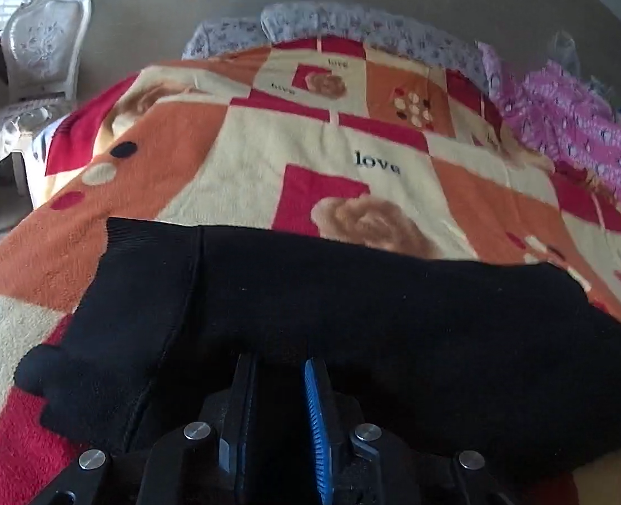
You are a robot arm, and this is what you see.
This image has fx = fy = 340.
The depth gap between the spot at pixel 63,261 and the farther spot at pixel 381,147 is 23.5cm.
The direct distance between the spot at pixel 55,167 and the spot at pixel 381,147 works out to 50.3cm.
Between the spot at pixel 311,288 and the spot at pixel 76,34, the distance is 151.9cm.
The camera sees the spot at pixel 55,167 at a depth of 43.9cm.
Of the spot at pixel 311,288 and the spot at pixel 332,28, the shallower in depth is the spot at pixel 311,288.
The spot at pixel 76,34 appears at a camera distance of 93.2cm.
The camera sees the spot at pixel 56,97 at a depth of 104.1cm.
